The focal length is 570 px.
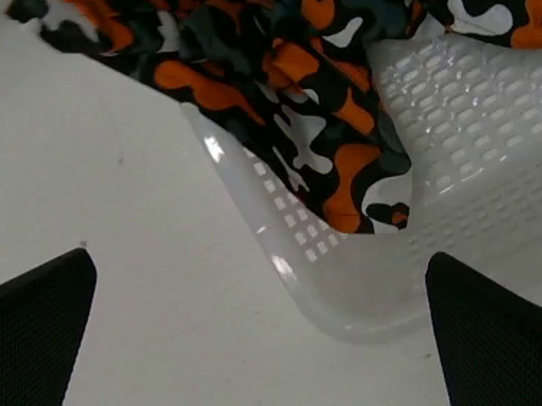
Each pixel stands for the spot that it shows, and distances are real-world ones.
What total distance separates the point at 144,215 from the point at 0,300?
317 millimetres

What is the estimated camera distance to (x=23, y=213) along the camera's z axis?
1.482ft

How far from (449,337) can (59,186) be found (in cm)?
37.2

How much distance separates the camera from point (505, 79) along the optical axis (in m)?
0.326

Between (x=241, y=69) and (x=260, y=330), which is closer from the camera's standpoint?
(x=241, y=69)

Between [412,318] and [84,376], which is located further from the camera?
[84,376]

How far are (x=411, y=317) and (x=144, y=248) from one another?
0.224m

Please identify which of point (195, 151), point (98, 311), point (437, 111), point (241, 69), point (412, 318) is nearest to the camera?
point (412, 318)

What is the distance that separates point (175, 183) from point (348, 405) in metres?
0.197

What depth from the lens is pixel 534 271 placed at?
250mm

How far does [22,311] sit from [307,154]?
0.748ft

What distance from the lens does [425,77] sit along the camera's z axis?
34.0 cm

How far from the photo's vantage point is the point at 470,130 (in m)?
0.337

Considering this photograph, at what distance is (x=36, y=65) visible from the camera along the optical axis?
1.406 feet

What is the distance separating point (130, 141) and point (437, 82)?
0.716 ft

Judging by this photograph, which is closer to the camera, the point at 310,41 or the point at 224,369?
the point at 310,41

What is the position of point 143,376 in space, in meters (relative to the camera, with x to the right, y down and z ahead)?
(-0.098, 0.134, 0.437)

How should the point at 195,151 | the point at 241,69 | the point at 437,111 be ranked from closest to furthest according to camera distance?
the point at 241,69
the point at 437,111
the point at 195,151

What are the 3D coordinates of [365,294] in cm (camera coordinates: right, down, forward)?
(4.8, 4.6, 28.5)

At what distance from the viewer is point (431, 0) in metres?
0.280

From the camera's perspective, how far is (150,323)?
1.406 ft

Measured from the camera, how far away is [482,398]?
108 mm

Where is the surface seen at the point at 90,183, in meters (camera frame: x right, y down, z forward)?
(-0.137, -0.015, 0.429)
